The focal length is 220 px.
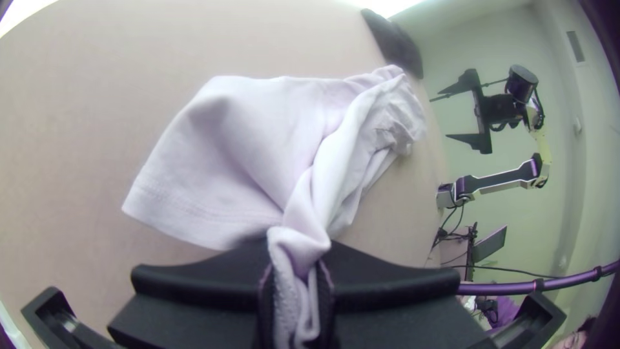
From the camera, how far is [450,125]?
1.37 m

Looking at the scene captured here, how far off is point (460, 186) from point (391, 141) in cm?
41.6

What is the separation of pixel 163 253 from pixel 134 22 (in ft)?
0.81

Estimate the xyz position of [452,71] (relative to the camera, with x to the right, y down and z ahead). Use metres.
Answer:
(1.335, -0.907, 1.369)

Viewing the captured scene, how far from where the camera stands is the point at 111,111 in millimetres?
144

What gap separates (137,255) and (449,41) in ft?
7.14

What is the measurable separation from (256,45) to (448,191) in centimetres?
67.6

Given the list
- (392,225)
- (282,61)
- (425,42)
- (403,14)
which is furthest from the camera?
(425,42)

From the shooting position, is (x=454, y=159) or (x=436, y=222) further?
(x=454, y=159)

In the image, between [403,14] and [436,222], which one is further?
[403,14]

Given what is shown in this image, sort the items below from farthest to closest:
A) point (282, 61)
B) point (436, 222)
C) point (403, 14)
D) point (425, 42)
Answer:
point (425, 42), point (403, 14), point (436, 222), point (282, 61)

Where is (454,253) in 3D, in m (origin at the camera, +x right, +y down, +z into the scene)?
(0.808, 0.375, 0.867)

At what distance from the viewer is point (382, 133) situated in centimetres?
34.7

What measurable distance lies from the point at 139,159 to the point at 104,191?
44 millimetres

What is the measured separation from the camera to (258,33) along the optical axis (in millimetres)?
258

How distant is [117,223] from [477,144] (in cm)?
51.2

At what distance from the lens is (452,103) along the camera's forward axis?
4.218 feet

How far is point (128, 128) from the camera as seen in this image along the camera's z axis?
6.10 inches

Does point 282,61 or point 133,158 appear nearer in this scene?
point 133,158

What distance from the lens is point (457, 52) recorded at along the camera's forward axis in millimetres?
1252

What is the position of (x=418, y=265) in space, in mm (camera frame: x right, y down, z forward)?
(318, 222, 479)

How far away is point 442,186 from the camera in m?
0.64

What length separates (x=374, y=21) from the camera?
487mm
